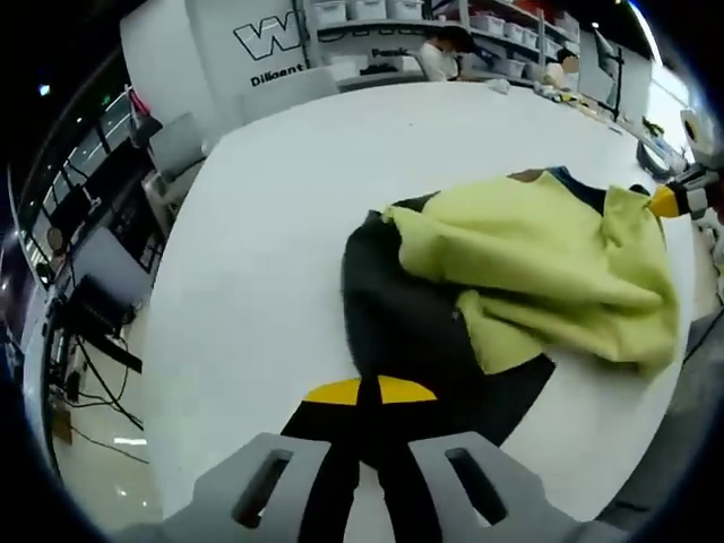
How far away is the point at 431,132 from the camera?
36.8 cm

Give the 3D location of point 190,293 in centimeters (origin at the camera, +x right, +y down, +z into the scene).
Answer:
(-19.7, 2.5, 21.2)

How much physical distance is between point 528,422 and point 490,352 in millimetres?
61

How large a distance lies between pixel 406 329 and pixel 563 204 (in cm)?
26.2

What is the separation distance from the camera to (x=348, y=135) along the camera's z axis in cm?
40.2

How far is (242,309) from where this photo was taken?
19.0 cm

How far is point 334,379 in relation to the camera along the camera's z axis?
146 millimetres

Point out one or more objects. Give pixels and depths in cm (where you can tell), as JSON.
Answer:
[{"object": "black panel", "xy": [413, 328], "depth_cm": 12.3}, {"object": "white table", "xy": [250, 226], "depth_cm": 26.2}, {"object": "yellow-green panel", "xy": [531, 255]}]

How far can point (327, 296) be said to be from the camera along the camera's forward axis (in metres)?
0.187

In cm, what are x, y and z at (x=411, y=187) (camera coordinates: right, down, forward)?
(5.0, -9.7, 26.2)

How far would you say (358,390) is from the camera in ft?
0.307

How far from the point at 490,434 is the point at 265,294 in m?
0.199

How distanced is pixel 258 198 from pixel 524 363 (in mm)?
351

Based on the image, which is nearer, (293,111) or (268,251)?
(268,251)

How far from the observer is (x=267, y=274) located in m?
0.211

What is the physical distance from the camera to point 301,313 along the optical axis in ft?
0.591

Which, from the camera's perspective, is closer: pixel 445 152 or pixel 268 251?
pixel 268 251

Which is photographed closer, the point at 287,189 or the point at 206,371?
the point at 206,371
